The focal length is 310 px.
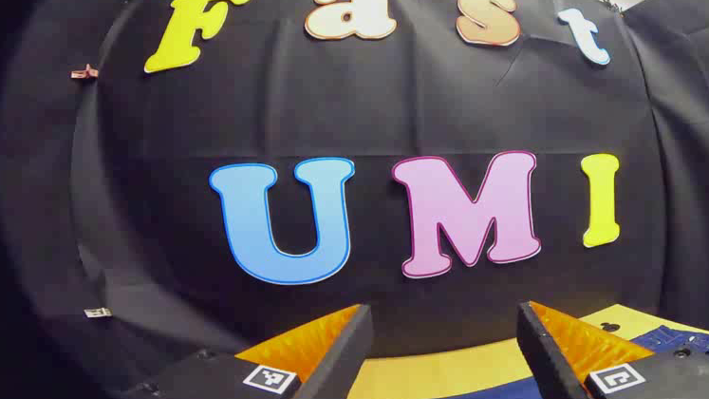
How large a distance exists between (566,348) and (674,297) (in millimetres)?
1107

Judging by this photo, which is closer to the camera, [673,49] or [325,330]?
[325,330]

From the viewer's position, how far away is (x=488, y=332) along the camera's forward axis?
26.39 inches

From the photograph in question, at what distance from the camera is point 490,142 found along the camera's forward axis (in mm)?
640

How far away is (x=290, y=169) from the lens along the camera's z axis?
0.655m

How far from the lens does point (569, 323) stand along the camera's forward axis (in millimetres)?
97

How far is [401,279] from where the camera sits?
0.669 metres

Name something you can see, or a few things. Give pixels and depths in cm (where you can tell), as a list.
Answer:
- waist (684, 341)
- tabletop (447, 376): 61.6 cm

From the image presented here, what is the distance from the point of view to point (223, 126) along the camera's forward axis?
650mm

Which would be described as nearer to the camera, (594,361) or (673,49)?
(594,361)

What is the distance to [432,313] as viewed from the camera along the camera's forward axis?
67.3 cm

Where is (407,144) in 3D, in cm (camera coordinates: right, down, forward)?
(11.5, -13.6, 65.1)

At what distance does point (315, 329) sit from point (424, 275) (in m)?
0.574

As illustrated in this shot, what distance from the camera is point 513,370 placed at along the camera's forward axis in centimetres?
56.6

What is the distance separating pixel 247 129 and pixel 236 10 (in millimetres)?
413

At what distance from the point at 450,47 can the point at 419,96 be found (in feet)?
0.593

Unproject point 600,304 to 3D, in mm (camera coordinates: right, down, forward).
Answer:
(681, 390, 629)

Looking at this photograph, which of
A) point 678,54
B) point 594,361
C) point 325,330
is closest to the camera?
point 594,361
